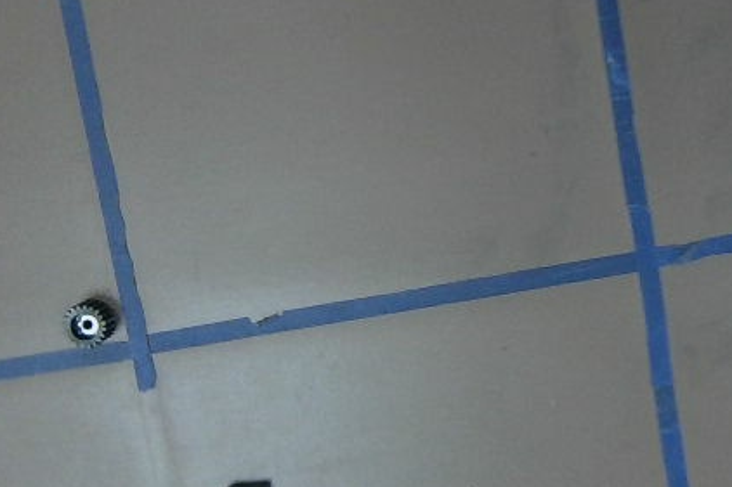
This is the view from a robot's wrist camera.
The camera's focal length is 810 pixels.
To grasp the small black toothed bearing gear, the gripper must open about 2.4 cm.
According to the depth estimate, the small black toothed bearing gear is 38.2 cm from the camera.
